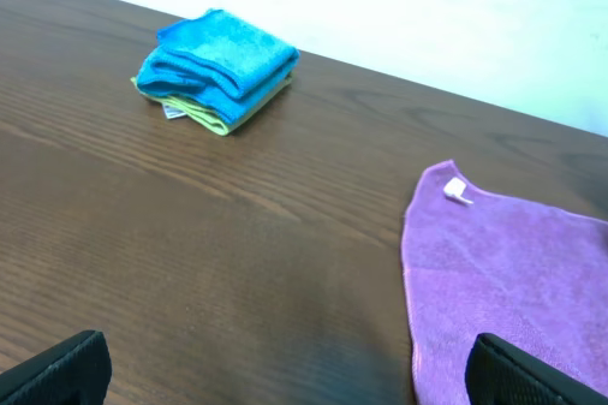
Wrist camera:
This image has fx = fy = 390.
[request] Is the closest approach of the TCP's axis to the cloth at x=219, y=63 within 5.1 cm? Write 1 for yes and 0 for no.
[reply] 0
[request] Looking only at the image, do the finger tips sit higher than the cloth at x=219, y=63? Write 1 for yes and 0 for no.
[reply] 0.
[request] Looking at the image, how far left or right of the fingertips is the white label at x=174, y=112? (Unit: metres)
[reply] Around 0.112 m to the left.
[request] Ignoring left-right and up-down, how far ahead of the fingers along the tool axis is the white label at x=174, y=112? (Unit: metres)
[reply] 0.328 m.
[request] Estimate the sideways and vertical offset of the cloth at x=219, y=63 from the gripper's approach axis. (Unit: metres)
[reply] You'd move 0.060 m to the left and 0.040 m up.
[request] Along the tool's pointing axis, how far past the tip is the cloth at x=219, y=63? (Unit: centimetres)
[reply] Around 30.6 cm forward.
